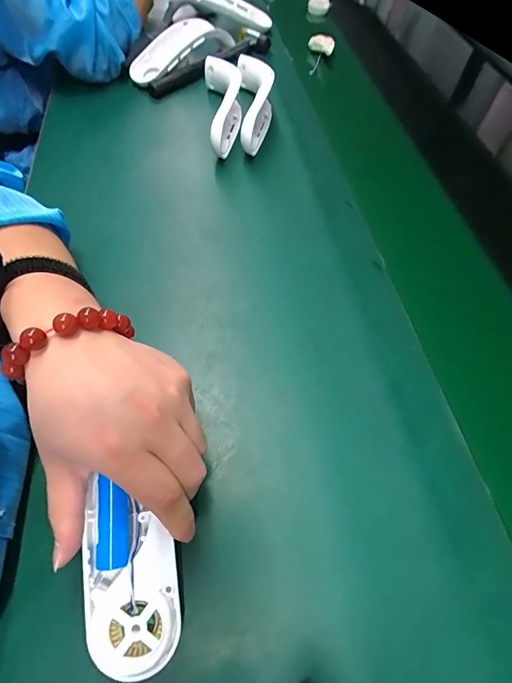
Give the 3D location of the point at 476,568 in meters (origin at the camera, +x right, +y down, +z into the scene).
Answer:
(0.149, 0.154, 0.238)

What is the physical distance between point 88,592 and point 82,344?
0.142 m

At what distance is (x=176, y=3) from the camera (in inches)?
25.28

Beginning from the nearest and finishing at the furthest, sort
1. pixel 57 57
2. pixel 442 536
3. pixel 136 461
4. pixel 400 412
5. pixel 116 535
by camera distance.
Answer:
pixel 136 461, pixel 116 535, pixel 442 536, pixel 400 412, pixel 57 57

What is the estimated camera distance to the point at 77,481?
0.676ft

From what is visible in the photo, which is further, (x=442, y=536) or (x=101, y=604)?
(x=442, y=536)

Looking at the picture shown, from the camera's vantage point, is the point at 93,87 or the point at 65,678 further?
the point at 93,87

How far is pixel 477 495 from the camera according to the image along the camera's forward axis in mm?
258

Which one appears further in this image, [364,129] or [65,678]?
[364,129]

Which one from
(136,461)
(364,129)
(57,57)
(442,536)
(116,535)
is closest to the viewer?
(136,461)

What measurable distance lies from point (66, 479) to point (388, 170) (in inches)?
29.78

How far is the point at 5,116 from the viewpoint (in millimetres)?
600

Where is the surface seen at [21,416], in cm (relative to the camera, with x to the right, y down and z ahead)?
(-16.1, 5.1, 24.1)

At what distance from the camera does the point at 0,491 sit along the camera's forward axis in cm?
22.1

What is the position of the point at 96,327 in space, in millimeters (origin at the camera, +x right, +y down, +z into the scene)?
(-102, -9, 226)

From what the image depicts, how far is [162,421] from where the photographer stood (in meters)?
0.201

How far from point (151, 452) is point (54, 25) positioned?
1.915 ft

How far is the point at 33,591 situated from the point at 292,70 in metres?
0.702

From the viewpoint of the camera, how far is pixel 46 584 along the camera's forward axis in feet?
0.738

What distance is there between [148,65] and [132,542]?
2.087ft

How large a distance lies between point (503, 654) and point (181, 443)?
234 mm

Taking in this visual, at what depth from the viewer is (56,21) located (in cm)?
45.8

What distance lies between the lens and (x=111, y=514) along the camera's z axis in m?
0.213
